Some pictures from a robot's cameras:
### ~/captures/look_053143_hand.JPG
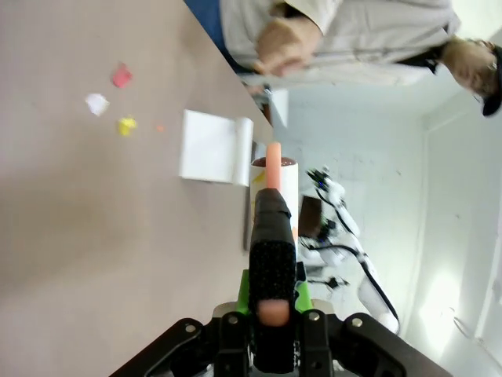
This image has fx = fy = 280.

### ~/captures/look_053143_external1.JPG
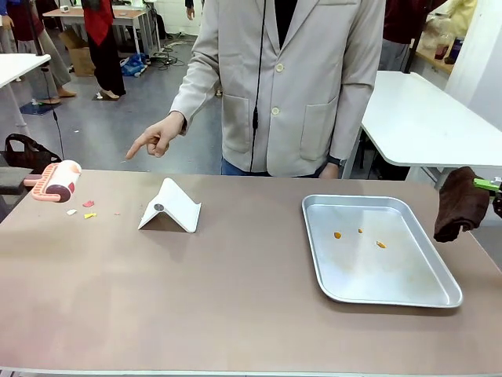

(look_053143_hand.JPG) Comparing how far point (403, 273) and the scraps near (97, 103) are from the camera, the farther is point (403, 273).
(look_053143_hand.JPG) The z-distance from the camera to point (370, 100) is one hundred forty inches.
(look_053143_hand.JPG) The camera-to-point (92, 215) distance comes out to ten inches.
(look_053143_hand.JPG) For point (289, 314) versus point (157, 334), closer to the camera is point (289, 314).
